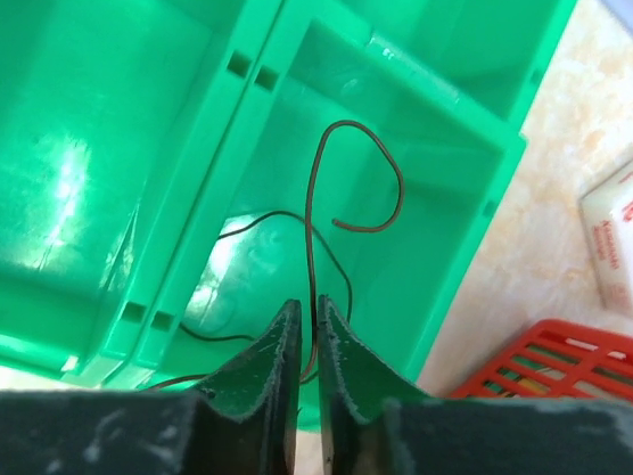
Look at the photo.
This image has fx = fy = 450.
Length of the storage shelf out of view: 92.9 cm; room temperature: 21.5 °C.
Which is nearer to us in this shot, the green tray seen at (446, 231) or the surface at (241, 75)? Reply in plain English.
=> The surface at (241, 75) sits closer.
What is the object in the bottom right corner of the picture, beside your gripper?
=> It is a red plastic basket with slots in its sides.
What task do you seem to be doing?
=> You seem to be picking up a thin dark cable from a bin or placing it there.
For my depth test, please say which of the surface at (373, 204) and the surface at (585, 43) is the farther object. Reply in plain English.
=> I think the surface at (585, 43).
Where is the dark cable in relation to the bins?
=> Partly inside a green bin
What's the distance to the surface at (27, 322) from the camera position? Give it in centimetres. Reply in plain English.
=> 18.0 cm.
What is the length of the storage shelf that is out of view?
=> The storage shelf is 92.9 cm long.
